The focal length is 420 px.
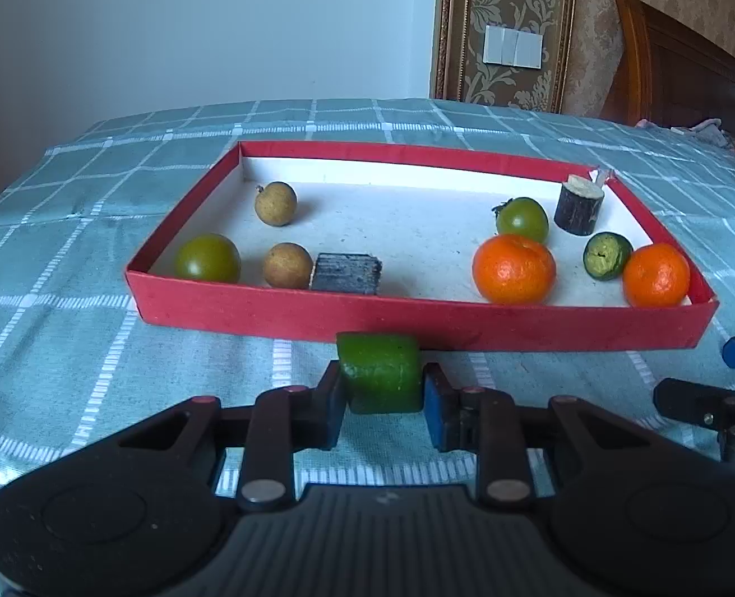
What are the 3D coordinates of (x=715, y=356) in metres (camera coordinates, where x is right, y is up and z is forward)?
(0.206, -0.040, 0.183)

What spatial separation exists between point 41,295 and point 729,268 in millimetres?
529

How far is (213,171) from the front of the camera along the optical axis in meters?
0.274

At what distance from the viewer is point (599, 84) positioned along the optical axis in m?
0.999

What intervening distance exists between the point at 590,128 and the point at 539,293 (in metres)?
0.557

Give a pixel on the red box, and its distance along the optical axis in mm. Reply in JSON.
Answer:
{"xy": [398, 320], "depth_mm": 177}

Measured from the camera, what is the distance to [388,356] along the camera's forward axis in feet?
0.459

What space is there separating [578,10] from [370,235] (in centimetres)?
108.7

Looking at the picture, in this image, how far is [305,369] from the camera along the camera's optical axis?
18.4cm

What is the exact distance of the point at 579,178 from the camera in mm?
283

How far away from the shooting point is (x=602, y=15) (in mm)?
857

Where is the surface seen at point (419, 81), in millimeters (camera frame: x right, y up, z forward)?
(109, 471, 819)

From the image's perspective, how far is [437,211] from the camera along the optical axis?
0.298 metres

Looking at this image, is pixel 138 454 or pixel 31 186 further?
pixel 31 186

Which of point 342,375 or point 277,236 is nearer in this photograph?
point 342,375

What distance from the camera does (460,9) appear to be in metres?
0.696

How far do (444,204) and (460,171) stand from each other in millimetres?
39

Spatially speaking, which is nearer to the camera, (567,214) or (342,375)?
(342,375)

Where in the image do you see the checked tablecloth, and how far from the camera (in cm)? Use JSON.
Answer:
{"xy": [63, 339], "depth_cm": 18.5}
